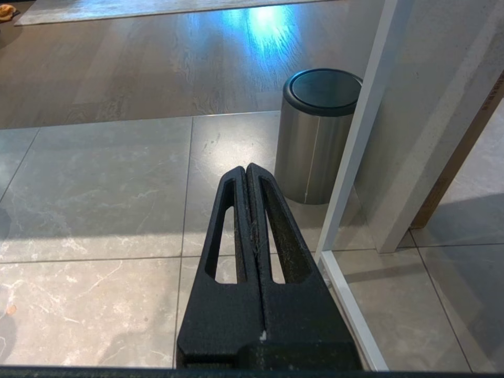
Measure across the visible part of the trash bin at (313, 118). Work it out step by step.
True size ≈ 35.5 cm
Edge pixels: (291, 199), (327, 68)
Size in pixels = √((327 - 291)² + (199 - 68)²) = 136 px
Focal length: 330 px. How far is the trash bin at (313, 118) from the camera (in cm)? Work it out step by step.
Depth = focal length × true size / size in pixels = 330 × 35.5 / 136 = 86.1 cm
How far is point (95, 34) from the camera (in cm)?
173.4
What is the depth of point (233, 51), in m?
1.53
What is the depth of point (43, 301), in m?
0.81
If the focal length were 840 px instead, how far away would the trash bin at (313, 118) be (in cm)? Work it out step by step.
Depth = focal length × true size / size in pixels = 840 × 35.5 / 136 = 219.3 cm
